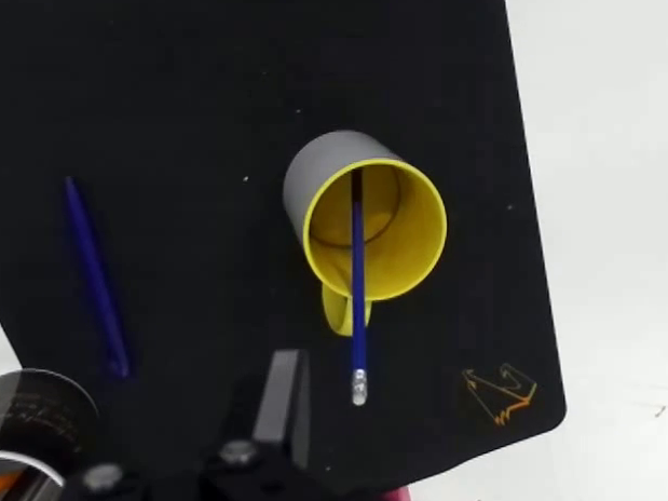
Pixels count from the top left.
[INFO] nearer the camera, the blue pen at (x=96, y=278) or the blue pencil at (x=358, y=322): The blue pencil.
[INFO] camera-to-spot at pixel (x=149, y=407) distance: 522 mm.
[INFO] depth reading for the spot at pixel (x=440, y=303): 536 mm.
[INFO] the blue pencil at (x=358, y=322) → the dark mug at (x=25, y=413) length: 211 mm.
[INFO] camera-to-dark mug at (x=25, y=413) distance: 446 mm.
